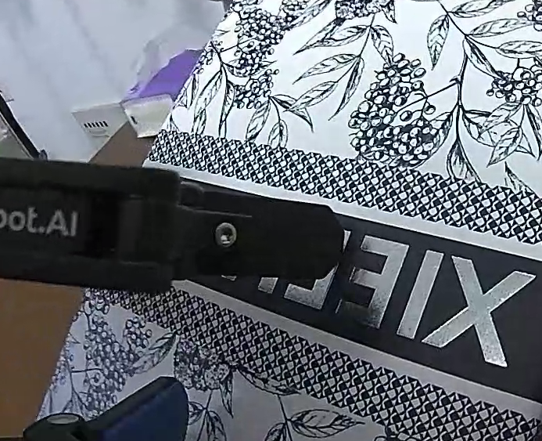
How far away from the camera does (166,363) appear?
0.473ft

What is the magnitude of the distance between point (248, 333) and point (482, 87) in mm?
80

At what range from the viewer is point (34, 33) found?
1.442 m

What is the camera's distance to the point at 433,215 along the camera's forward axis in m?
0.124

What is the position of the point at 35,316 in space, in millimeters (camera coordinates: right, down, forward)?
(-264, 102, 604)

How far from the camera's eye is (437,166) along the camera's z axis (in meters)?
0.128

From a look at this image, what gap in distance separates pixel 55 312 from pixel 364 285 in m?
0.536

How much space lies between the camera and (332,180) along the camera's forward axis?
141 mm

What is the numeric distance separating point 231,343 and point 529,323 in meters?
0.069

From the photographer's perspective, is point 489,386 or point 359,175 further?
point 359,175

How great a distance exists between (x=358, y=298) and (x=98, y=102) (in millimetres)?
1507

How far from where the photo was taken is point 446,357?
0.111 m

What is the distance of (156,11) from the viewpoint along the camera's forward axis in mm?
1143

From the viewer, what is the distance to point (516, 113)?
0.121m

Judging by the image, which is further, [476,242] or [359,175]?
[359,175]

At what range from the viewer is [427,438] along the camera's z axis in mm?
107

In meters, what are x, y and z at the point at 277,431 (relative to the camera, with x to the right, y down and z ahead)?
(0.000, 0.046, 0.124)

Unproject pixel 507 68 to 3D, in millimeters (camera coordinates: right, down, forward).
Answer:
(54, -36, 126)

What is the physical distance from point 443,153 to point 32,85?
1.743 m

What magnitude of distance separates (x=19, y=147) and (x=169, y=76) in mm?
1446
